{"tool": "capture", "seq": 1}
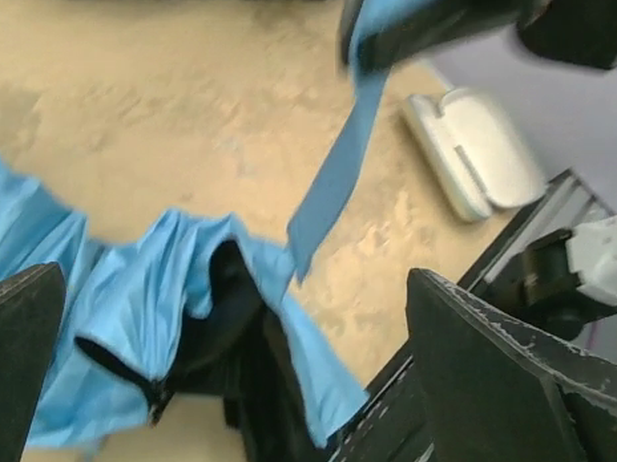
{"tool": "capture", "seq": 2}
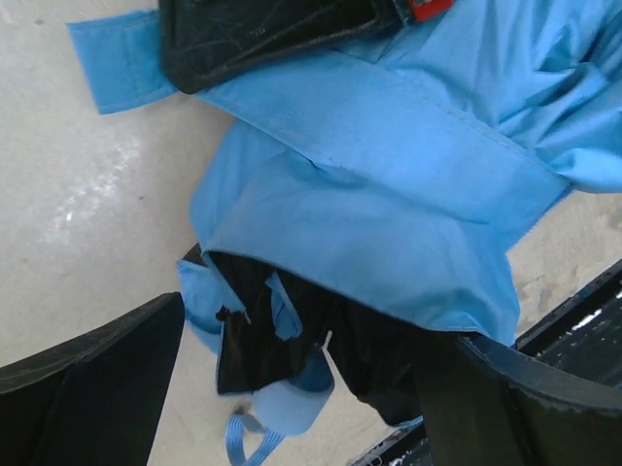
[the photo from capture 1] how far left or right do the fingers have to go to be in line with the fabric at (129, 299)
7.1 cm left.
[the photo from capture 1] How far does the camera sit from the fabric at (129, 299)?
Somewhere near 34.3 cm.
